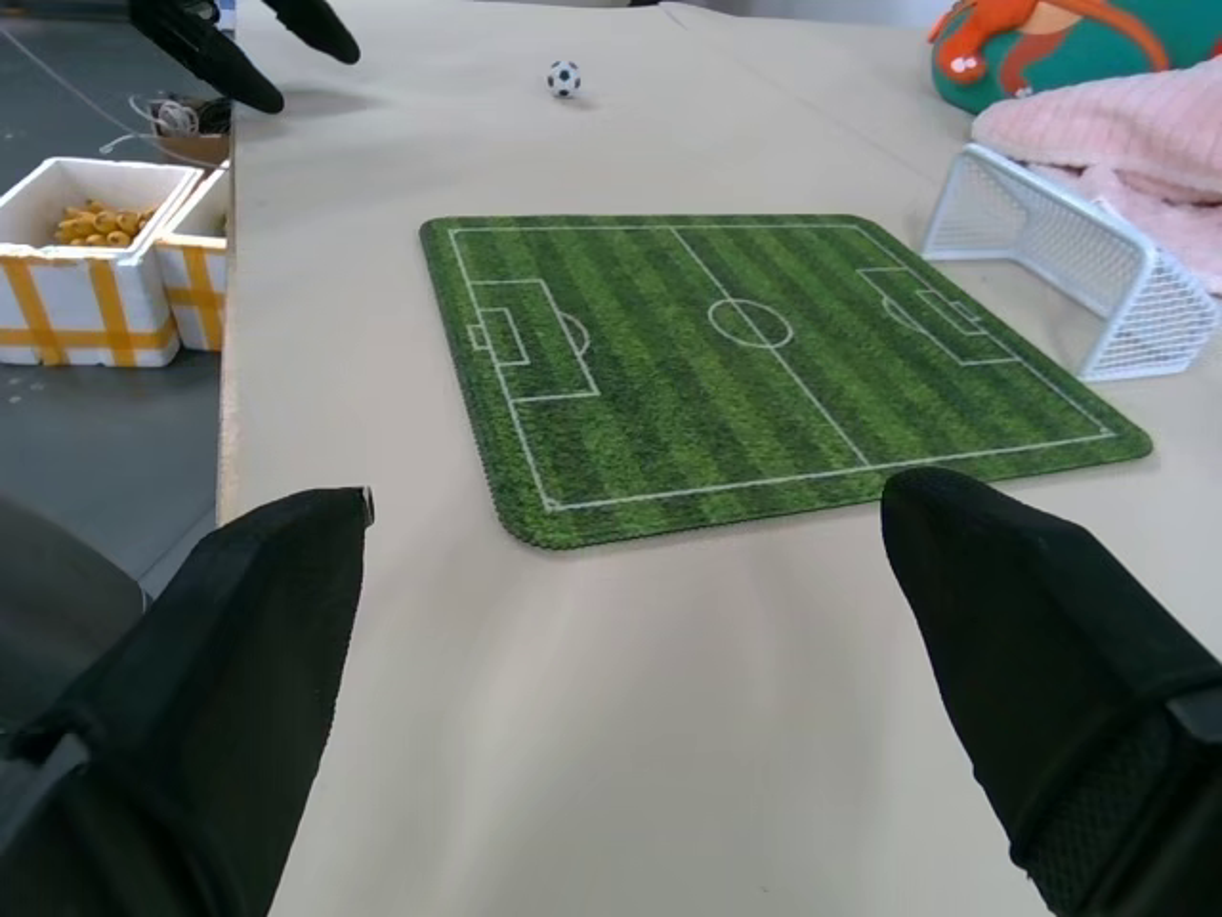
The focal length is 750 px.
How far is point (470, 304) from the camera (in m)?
0.283
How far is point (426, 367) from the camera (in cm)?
25.1
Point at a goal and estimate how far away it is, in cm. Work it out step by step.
Location: (1070, 256)
Endpoints: (947, 178), (1188, 364)
Size in pixels = √((1188 - 947)² + (364 - 178)²) = 304 px
True size ≈ 12.8 cm
Distance = focal length × true size / size in pixels = 750 × 12.8 / 304 = 31.6 cm
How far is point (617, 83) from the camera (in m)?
0.546
